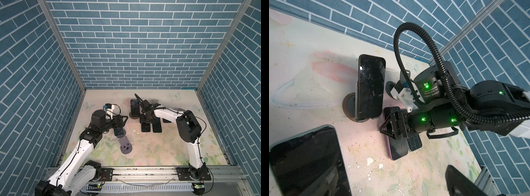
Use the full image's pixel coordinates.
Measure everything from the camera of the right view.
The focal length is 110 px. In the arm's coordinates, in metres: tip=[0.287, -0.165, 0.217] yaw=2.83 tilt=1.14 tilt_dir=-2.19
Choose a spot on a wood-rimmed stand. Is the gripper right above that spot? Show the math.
Wood-rimmed stand: pixel (346, 110)
Spot straight below the gripper: (347, 178)
Offset right in the picture ~ -0.013 m
Offset up in the picture ~ 0.155 m
Picture right, in the arm's axes = (cos(yaw), sin(yaw)) = (cos(2.83), sin(2.83)) = (-0.952, 0.307)
Picture up, in the arm's axes = (-sin(yaw), cos(yaw)) = (-0.307, -0.952)
Move = offset right * picture right + offset up * picture up = -0.013 * (-0.952, 0.307) + 0.155 * (-0.307, -0.952) = (-0.035, -0.152) m
New position = tip + move = (0.287, -0.165) + (-0.035, -0.152) = (0.252, -0.317) m
Length of the move = sqrt((-0.035)**2 + (-0.152)**2) = 0.156 m
Lined up (within 0.02 m)? 0.156 >= 0.02, so no
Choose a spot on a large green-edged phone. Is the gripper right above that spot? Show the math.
Large green-edged phone: pixel (306, 161)
Spot straight below the gripper: (347, 178)
Offset right in the picture ~ -0.063 m
Offset up in the picture ~ 0.016 m
Picture right, in the arm's axes = (cos(yaw), sin(yaw)) = (cos(2.83), sin(2.83)) = (-0.952, 0.307)
Picture up, in the arm's axes = (-sin(yaw), cos(yaw)) = (-0.307, -0.952)
Move = offset right * picture right + offset up * picture up = -0.063 * (-0.952, 0.307) + 0.016 * (-0.307, -0.952) = (0.055, -0.035) m
New position = tip + move = (0.287, -0.165) + (0.055, -0.035) = (0.342, -0.200) m
Length of the move = sqrt(0.055**2 + (-0.035)**2) = 0.065 m
Lined up (within 0.02 m)? 0.065 >= 0.02, so no
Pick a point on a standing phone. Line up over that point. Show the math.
Standing phone: pixel (370, 88)
Spot straight below the gripper: (347, 178)
Offset right in the picture ~ 0.017 m
Offset up in the picture ~ 0.181 m
Picture right, in the arm's axes = (cos(yaw), sin(yaw)) = (cos(2.83), sin(2.83)) = (-0.952, 0.307)
Picture up, in the arm's axes = (-sin(yaw), cos(yaw)) = (-0.307, -0.952)
Move = offset right * picture right + offset up * picture up = 0.017 * (-0.952, 0.307) + 0.181 * (-0.307, -0.952) = (-0.072, -0.167) m
New position = tip + move = (0.287, -0.165) + (-0.072, -0.167) = (0.215, -0.332) m
Length of the move = sqrt((-0.072)**2 + (-0.167)**2) = 0.182 m
Lined up already (within 0.02 m)? 0.182 >= 0.02, so no
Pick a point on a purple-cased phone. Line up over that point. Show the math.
Purple-cased phone: pixel (396, 148)
Spot straight below the gripper: (347, 178)
Offset right in the picture ~ 0.156 m
Offset up in the picture ~ 0.077 m
Picture right, in the arm's axes = (cos(yaw), sin(yaw)) = (cos(2.83), sin(2.83)) = (-0.952, 0.307)
Picture up, in the arm's axes = (-sin(yaw), cos(yaw)) = (-0.307, -0.952)
Move = offset right * picture right + offset up * picture up = 0.156 * (-0.952, 0.307) + 0.077 * (-0.307, -0.952) = (-0.172, -0.025) m
New position = tip + move = (0.287, -0.165) + (-0.172, -0.025) = (0.115, -0.190) m
Length of the move = sqrt((-0.172)**2 + (-0.025)**2) = 0.174 m
Lined up already (within 0.02 m)? 0.174 >= 0.02, so no
